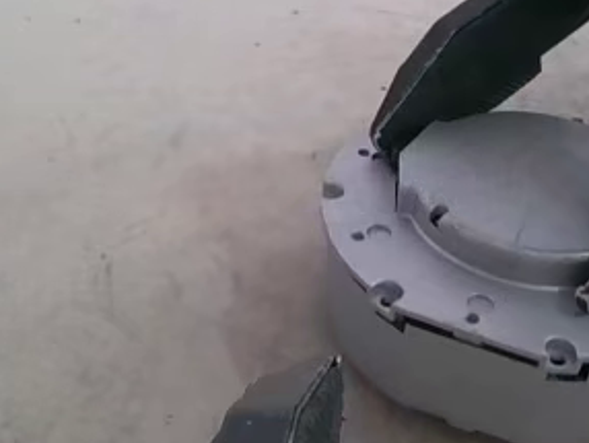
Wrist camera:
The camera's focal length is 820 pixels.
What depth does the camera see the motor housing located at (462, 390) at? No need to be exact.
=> ~15 cm
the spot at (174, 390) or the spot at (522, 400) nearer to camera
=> the spot at (522, 400)
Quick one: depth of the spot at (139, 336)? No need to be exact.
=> ~19 cm
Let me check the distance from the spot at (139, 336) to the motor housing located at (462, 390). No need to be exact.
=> ~8 cm
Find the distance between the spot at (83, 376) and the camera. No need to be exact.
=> ~18 cm
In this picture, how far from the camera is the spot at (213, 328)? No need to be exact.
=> ~19 cm
